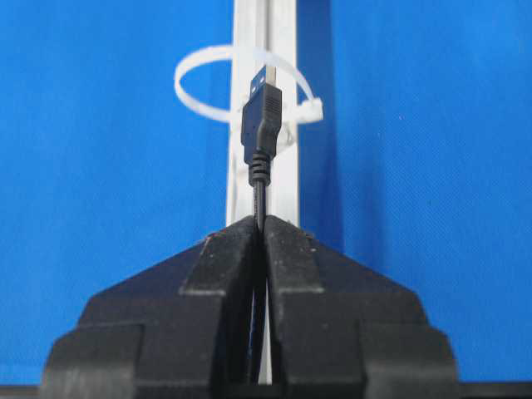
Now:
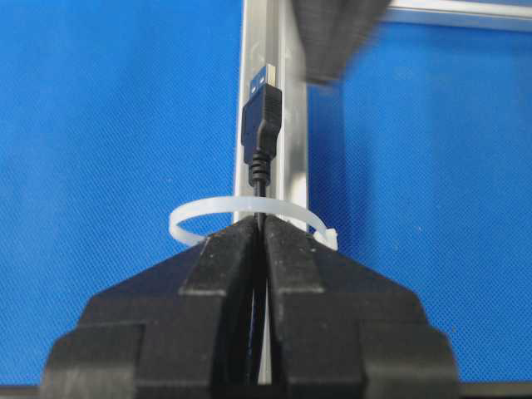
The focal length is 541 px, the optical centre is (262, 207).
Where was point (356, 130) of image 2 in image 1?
[342, 35]
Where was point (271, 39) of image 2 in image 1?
out of view
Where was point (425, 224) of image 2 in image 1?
[404, 113]
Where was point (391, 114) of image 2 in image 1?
[374, 21]
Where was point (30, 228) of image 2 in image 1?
[52, 119]
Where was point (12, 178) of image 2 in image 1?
[35, 78]
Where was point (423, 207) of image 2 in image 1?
[403, 100]
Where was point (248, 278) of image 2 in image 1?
on the gripper
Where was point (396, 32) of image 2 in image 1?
out of view
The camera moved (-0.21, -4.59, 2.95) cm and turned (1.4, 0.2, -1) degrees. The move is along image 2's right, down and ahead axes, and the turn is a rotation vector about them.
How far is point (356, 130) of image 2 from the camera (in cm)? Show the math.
In image 1: (342, 35)
Lens distortion: small
With the camera's turn undone = (342, 35) rotated by (-1.4, -0.2, 1) degrees = (342, 51)
Parallax in y = 51 − 130 = -79 px
Pixels from centre = 51 − 207 = -156 px
Depth = (focal length × move down − pixels from centre × move ahead) ÷ parallax = (541 × (-4.59) − (-156) × 2.95) ÷ (-79) = (-2483.19 − (-460.2)) ÷ (-79) = -2022.99 ÷ (-79) = 25.6 cm
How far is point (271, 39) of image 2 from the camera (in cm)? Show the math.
In image 1: out of view, so can't triangulate
Estimated depth ≈ 24.1 cm
